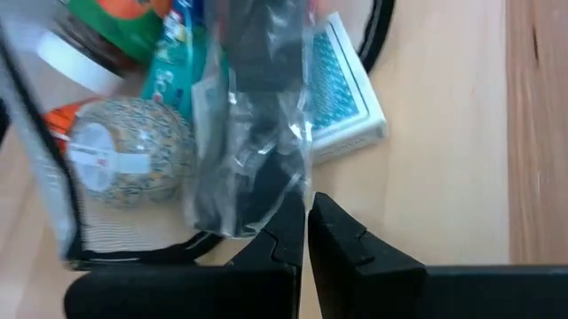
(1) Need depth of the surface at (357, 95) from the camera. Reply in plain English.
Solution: I'd estimate 13.4 cm.
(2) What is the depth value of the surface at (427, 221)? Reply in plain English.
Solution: I'd say 12.7 cm.
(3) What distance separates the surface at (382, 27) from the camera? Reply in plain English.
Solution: Maybe 15.5 cm.
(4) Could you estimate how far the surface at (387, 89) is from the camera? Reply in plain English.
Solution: That's 15.1 cm.
